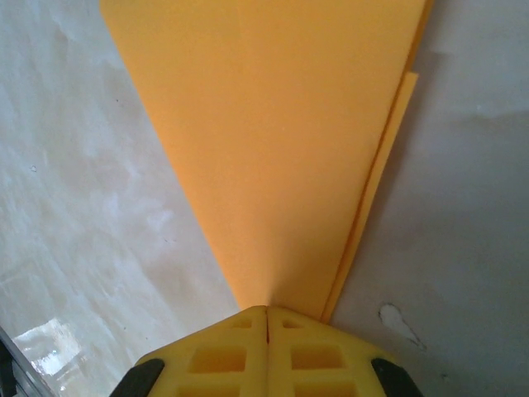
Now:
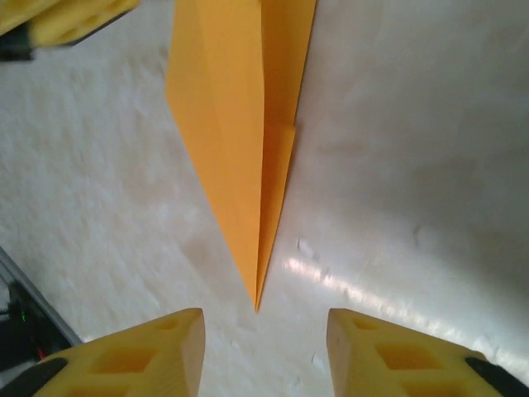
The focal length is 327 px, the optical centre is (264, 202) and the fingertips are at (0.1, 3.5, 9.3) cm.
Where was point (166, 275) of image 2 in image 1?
[122, 300]
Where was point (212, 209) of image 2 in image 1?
[197, 216]
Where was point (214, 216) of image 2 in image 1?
[200, 228]
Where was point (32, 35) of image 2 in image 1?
out of view
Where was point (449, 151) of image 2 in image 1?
out of view
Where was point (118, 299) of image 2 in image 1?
[58, 316]
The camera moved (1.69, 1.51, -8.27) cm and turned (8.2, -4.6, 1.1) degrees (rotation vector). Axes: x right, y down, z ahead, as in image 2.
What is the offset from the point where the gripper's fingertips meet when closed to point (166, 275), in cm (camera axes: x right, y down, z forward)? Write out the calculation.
In image 1: (122, 300)
Lens distortion: small
With the camera's turn undone = (122, 300) rotated by (-8.2, 4.6, -1.1) degrees = (148, 352)
Parallax in y = 352 - 275 = 77 px
Pixels from centre = 352 - 202 = 150 px
Depth = (focal length * move down - pixels from centre * move ahead) / parallax = (327 * 1.51 - 150 * (-8.27)) / 77 = (493.77 - (-1240.5)) / 77 = 1734.27 / 77 = 22.5 cm
Right of the camera = (x - centre x) * depth / focal length = (166 - 264) * 22.5 / 327 = -6.7 cm
Down from the camera = (y - centre y) * depth / focal length = (275 - 202) * 22.5 / 327 = 5.0 cm
Offset = (right, down, depth) - fingertips = (-6.7, 5.0, 22.5) - (0.1, 3.5, 9.3) = (-6.8, 1.5, 13.2) cm
Between the fingers? no
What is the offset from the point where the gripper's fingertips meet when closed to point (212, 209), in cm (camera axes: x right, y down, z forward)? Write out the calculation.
In image 1: (197, 216)
Lens distortion: small
With the camera's turn undone = (197, 216) rotated by (-8.2, 4.6, -1.1) degrees = (224, 264)
Parallax in y = 264 - 209 = 55 px
Pixels from centre = 264 - 202 = 62 px
Depth = (focal length * move down - pixels from centre * move ahead) / parallax = (327 * 1.51 - 62 * (-8.27)) / 55 = (493.77 - (-512.74)) / 55 = 1006.51 / 55 = 18.3 cm
Right of the camera = (x - centre x) * depth / focal length = (212 - 264) * 18.3 / 327 = -2.9 cm
Down from the camera = (y - centre y) * depth / focal length = (209 - 202) * 18.3 / 327 = 0.4 cm
Offset = (right, down, depth) - fingertips = (-2.9, 0.4, 18.3) - (0.1, 3.5, 9.3) = (-3.0, -3.1, 9.0) cm
Between the fingers? no
